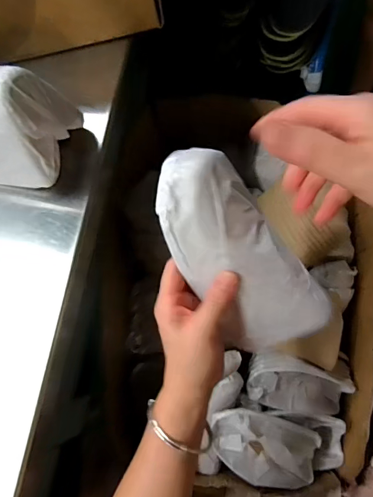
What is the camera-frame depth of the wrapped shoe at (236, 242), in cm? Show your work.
Opposite edges: (169, 155), (303, 338)
True size across the view ≈ 20.0 cm
Apparent size = sqrt((303 - 169)^2 + (338 - 155)^2) = 227 px
Focal length ≈ 370 px
Distance = focal length * true size / apparent size = 370 * 20.0 / 227 = 32.6 cm
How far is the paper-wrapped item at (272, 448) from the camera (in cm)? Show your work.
Opposite edges: (210, 424), (318, 449)
True size across the view ≈ 17.5 cm
Apparent size = sqrt((318 - 210)^2 + (449 - 424)^2) = 111 px
Distance = focal length * true size / apparent size = 370 * 17.5 / 111 = 58.3 cm
